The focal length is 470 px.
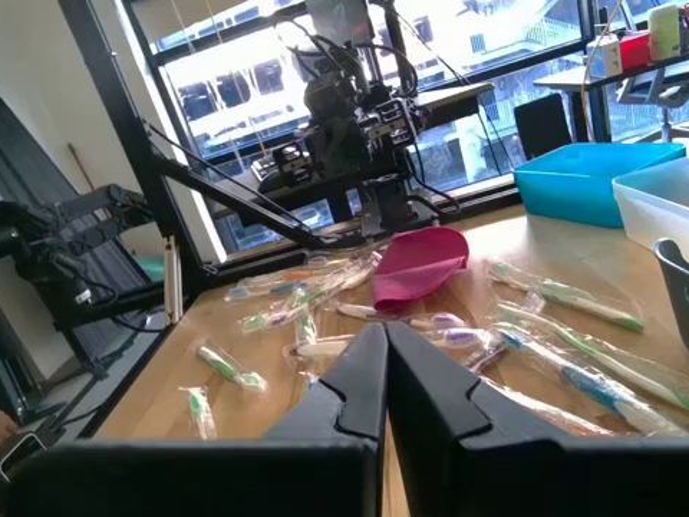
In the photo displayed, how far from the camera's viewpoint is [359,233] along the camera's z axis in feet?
2.508

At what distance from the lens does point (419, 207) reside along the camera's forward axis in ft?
2.496

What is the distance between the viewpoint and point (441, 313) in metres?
0.461

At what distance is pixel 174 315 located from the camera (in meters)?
0.706

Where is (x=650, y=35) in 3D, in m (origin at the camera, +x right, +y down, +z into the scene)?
(1.353, -0.985, 2.039)

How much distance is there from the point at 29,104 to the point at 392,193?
11.248 feet

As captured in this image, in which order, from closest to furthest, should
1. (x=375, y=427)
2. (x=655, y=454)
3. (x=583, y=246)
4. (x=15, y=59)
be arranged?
(x=655, y=454), (x=375, y=427), (x=583, y=246), (x=15, y=59)

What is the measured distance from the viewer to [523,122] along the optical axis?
3.299 metres

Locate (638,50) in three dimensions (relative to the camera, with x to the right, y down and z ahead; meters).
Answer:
(1.305, -0.922, 2.053)

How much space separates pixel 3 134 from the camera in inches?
109.00

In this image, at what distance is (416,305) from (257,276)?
34.4cm

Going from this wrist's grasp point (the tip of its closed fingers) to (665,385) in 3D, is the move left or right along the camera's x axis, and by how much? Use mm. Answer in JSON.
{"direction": "right", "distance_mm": 204}

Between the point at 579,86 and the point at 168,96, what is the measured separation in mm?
2862

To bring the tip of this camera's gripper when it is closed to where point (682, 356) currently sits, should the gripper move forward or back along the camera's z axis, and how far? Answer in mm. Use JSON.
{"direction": "forward", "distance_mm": 221}

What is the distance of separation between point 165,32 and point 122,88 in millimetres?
3295

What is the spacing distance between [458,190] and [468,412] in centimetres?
83.8

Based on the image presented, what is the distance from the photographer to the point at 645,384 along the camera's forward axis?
1.018ft

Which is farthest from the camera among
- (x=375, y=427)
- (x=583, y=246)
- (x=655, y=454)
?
(x=583, y=246)

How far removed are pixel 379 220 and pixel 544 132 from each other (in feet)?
9.679

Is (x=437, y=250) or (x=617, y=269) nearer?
(x=617, y=269)

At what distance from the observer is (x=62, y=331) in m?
0.859

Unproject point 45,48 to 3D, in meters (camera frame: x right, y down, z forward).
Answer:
(-2.022, -1.420, 3.150)

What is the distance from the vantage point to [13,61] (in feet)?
10.191

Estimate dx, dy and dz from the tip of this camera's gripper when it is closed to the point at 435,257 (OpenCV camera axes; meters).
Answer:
(0.101, -0.019, 0.467)

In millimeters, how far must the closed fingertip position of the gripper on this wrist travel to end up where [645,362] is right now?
312

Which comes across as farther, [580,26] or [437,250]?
[580,26]

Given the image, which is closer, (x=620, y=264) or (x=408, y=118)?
(x=620, y=264)
